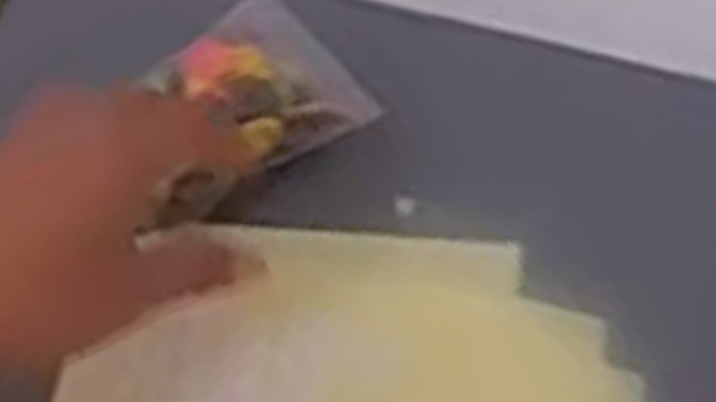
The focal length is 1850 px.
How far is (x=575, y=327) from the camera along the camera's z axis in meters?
0.683

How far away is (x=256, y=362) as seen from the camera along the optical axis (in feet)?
2.201

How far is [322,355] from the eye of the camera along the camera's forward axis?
0.672 m

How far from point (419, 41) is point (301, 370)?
0.156m

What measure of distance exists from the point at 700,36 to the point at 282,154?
17.5cm

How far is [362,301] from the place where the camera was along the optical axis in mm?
684

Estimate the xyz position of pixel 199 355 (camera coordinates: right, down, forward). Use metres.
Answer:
(-0.057, 0.056, 0.673)

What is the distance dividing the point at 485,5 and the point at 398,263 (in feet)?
0.385

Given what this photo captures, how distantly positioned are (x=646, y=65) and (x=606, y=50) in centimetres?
1.7

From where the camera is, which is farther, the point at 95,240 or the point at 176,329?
the point at 176,329

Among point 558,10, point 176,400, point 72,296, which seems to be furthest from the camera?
point 558,10

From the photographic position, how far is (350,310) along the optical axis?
68.2 cm

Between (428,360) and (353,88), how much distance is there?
126mm

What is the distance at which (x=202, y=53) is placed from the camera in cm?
71.2

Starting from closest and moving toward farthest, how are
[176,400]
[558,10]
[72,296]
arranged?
[72,296]
[176,400]
[558,10]

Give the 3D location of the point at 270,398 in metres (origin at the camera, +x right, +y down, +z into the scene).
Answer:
(-0.031, 0.070, 0.664)

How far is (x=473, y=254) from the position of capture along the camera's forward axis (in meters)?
0.698

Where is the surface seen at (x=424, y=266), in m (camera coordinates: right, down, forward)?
(0.025, 0.024, 0.695)

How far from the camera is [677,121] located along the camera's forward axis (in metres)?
0.744

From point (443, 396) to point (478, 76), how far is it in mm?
153

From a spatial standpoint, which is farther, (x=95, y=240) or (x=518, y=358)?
(x=518, y=358)

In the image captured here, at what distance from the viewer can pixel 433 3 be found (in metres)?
0.741
